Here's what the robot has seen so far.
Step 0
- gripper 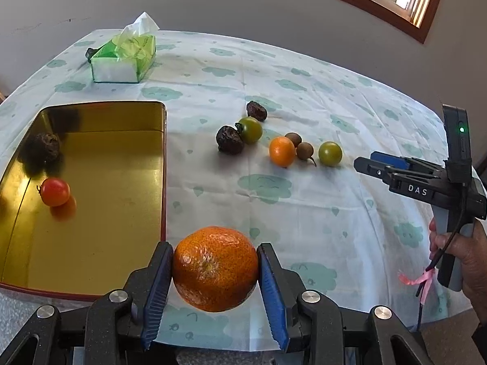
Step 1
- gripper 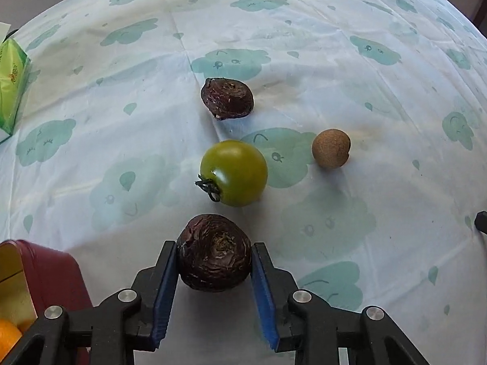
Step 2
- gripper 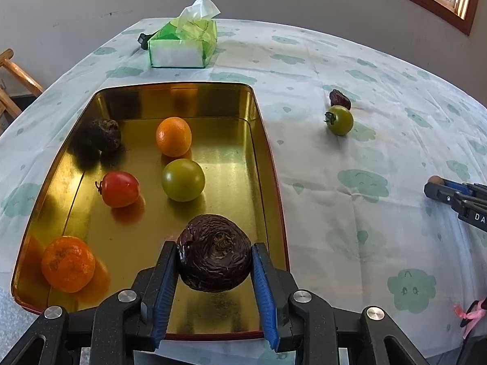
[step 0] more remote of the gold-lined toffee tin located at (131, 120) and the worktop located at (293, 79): worktop
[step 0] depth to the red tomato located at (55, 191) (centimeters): 22.2
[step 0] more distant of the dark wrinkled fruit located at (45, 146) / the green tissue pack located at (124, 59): green tissue pack
